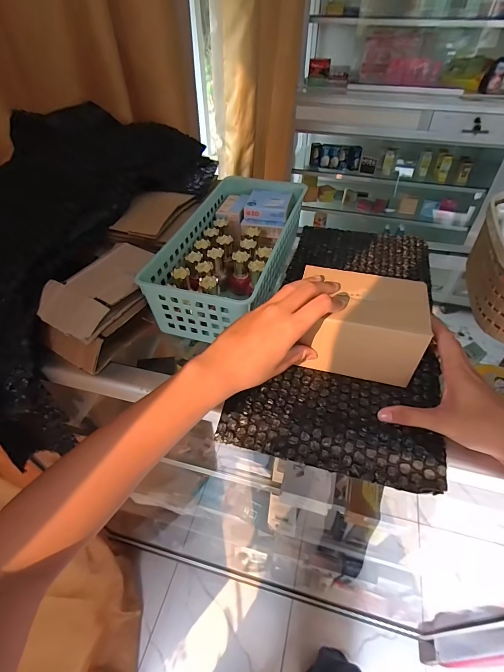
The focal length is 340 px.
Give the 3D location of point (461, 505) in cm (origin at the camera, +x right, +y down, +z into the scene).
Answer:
(70.2, 56.7, 115.4)

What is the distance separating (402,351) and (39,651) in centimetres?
95.4

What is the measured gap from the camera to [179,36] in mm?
618

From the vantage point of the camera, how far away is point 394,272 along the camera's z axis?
506mm

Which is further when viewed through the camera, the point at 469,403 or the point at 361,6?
the point at 361,6

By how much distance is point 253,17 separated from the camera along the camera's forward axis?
877 millimetres

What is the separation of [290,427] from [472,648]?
0.847 metres

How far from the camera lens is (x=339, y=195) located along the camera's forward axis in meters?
1.748

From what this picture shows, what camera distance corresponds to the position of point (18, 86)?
1.687 feet

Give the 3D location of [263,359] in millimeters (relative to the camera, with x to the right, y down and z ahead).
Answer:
(10, 21, 304)

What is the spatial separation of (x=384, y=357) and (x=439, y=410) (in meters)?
0.069

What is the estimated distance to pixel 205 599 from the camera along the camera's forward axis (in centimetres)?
108.6

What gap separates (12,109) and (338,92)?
1.432 m

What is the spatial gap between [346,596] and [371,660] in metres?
0.237

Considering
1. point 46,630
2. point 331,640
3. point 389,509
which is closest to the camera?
point 46,630

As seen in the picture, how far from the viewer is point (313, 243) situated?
1.836ft

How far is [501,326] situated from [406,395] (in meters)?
0.147

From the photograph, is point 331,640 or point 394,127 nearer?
point 331,640

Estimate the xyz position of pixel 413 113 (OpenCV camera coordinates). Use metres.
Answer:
(0.657, -0.906, 1.403)

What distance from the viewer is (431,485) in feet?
1.024

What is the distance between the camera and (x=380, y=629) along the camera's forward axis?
3.318 feet

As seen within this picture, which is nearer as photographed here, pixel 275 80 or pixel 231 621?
pixel 231 621

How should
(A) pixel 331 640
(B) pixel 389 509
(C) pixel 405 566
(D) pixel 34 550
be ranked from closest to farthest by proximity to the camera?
(D) pixel 34 550, (A) pixel 331 640, (C) pixel 405 566, (B) pixel 389 509
